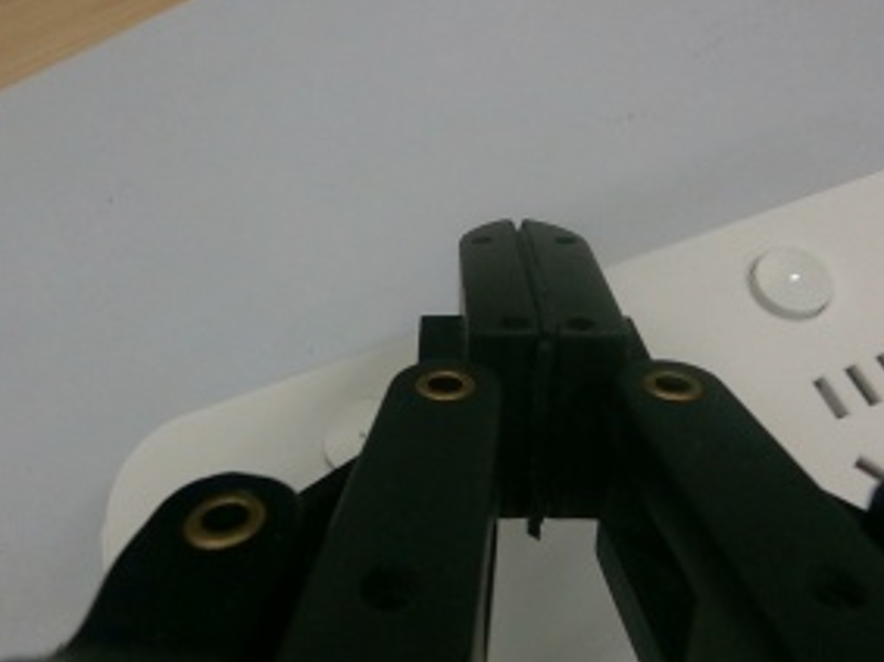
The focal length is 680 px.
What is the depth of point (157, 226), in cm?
18.9
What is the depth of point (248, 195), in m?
0.19
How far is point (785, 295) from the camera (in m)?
0.13
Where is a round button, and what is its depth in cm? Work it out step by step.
Position in the image: (788, 276)
Edges: (751, 282), (832, 282)
Apparent span = 832 − 751 = 81 px
Real span ≈ 1.5 cm
Depth = focal length × real span ÷ apparent span = 680 × 1.5 ÷ 81 = 12.6 cm
